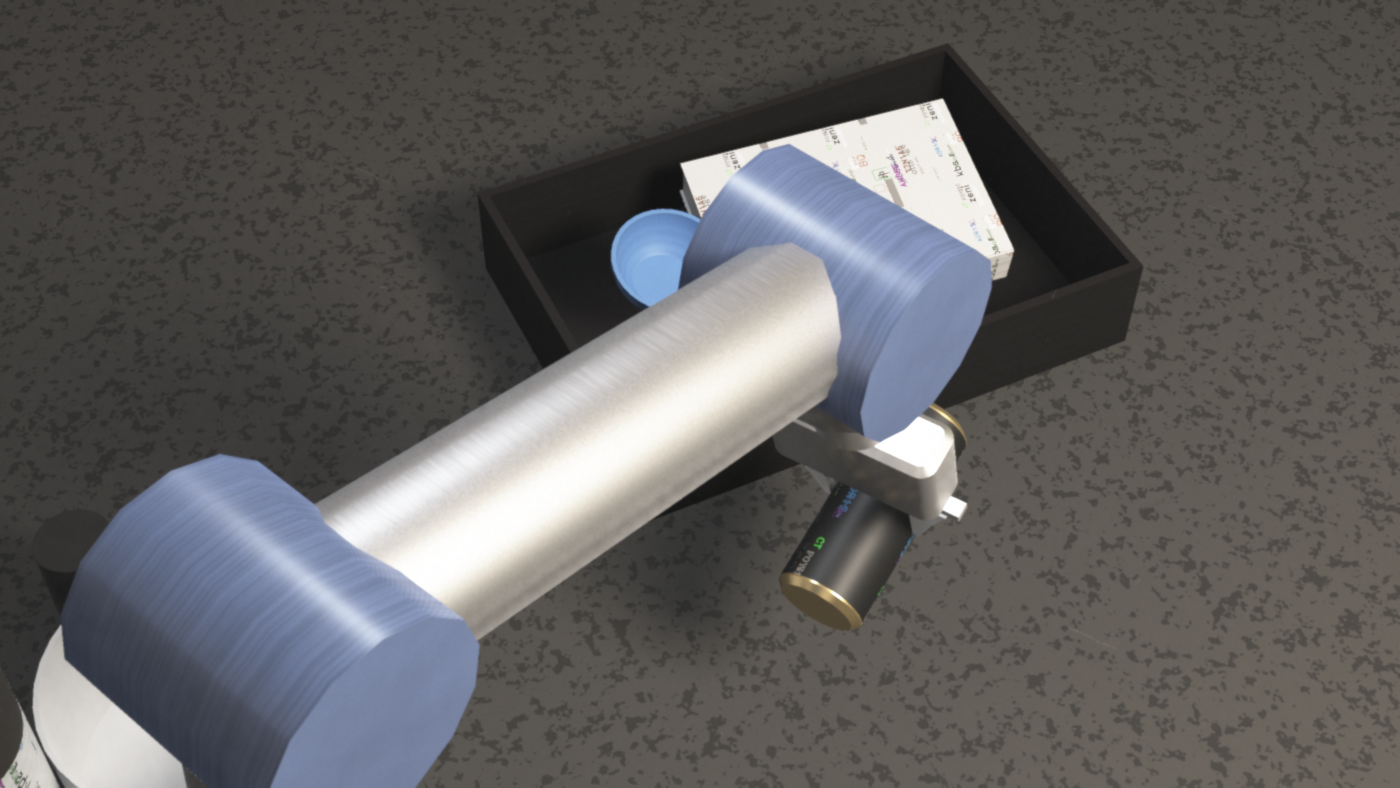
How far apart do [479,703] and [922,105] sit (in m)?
0.54

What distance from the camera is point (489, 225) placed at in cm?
136.7

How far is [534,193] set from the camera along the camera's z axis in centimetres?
138.4

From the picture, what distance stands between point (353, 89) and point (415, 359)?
0.30 metres

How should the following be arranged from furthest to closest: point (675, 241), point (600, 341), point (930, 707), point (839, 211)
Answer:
point (675, 241), point (930, 707), point (839, 211), point (600, 341)

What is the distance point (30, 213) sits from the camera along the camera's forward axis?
4.793ft

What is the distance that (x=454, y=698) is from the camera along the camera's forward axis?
70.6 cm

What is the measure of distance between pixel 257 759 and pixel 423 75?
1.00m

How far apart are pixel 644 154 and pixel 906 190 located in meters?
0.19

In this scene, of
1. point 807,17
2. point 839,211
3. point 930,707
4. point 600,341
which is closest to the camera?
point 600,341

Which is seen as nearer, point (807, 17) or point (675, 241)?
point (675, 241)

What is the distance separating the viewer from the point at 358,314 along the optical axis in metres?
1.40

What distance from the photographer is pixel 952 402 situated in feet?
4.39

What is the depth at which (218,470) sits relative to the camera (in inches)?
27.48

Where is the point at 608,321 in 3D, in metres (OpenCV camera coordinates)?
(-0.065, -0.051, 1.387)

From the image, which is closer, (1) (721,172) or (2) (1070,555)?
(2) (1070,555)

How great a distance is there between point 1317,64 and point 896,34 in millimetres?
338

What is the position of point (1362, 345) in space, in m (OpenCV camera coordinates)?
(0.466, -0.034, 1.379)

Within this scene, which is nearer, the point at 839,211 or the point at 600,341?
the point at 600,341

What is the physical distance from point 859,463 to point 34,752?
0.45 m

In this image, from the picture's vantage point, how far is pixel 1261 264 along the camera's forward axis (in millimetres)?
1431

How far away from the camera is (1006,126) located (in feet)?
4.67

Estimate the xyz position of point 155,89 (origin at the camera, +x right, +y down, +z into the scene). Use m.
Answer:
(-0.431, -0.241, 1.553)
